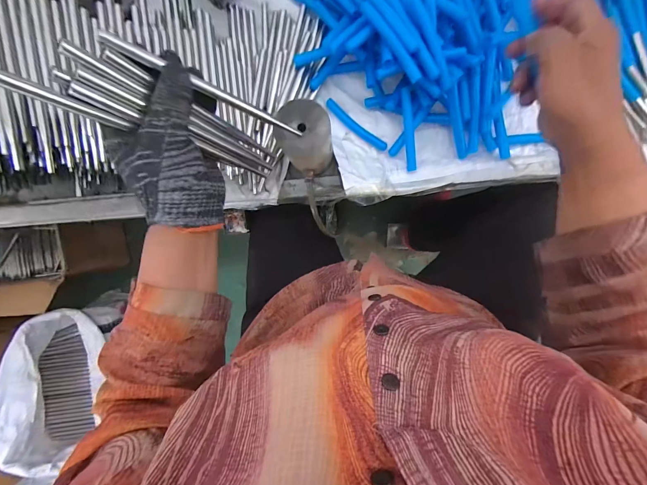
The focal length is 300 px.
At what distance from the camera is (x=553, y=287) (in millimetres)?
319

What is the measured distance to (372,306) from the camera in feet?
0.90

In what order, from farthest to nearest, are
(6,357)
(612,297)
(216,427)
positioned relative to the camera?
(6,357) > (612,297) > (216,427)

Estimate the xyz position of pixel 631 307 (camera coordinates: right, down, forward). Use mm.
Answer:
(257, 54, 254)

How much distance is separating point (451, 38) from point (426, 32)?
5.0 centimetres

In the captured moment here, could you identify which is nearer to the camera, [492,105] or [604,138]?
[604,138]

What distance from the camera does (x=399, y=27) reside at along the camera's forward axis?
0.34 meters

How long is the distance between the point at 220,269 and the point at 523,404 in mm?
726

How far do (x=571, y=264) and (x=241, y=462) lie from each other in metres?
0.32

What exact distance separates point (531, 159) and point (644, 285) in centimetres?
21.6

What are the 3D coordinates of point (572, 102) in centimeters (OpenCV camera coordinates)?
(20.0, -11.3, 24.5)

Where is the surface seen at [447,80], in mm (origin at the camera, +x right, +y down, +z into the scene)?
(146, -191, 362)

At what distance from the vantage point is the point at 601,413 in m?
0.17

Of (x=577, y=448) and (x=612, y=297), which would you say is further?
(x=612, y=297)

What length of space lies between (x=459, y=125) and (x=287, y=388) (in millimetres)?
375

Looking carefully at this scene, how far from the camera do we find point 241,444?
18.3 centimetres

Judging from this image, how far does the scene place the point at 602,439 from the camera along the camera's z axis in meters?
0.16

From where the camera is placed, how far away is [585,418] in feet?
0.55

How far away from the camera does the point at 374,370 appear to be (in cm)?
21.5

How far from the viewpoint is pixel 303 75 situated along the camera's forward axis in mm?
422

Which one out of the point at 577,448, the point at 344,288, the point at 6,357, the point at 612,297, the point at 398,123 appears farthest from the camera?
the point at 6,357

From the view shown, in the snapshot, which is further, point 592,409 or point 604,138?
point 604,138

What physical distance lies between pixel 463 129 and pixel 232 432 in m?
0.42
